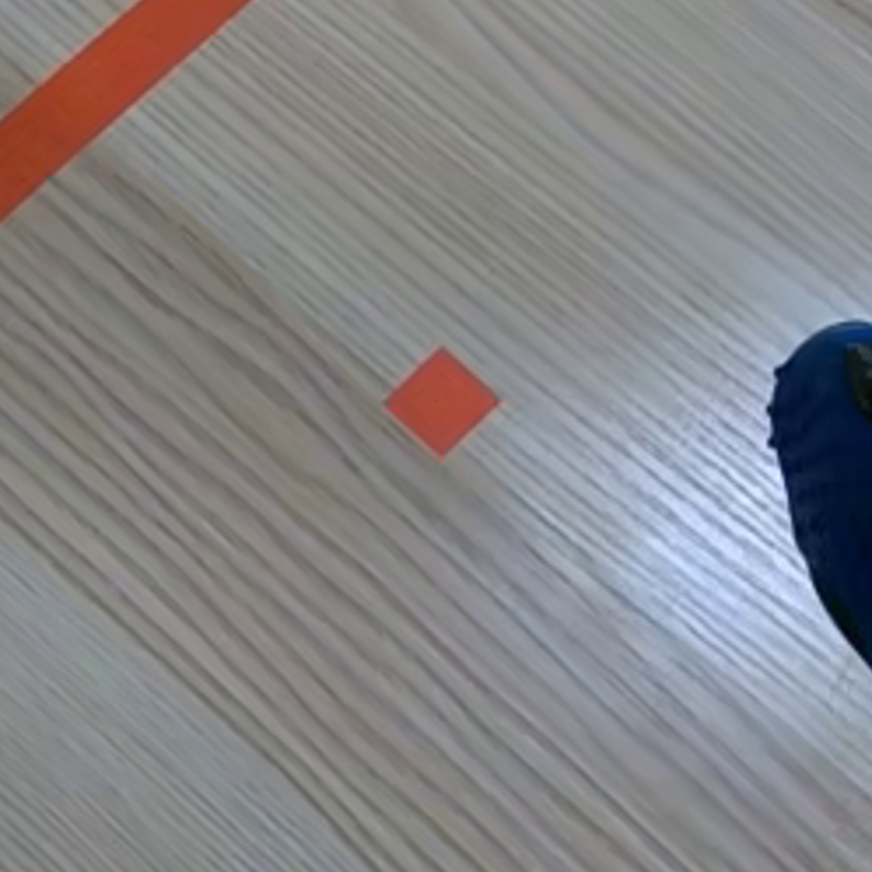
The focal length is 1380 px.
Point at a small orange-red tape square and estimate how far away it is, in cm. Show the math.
Position in the image: (439, 404)
Opposite edges: (411, 432), (470, 373)
Apparent span = √((470 − 411)² + (432 − 373)²) = 83 px
Actual span ≈ 2.0 cm
Depth = focal length × actual span ÷ apparent span = 1380 × 2.0 ÷ 83 = 33.3 cm
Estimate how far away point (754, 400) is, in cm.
32.4
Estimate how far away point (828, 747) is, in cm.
29.8
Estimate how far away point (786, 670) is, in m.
0.303
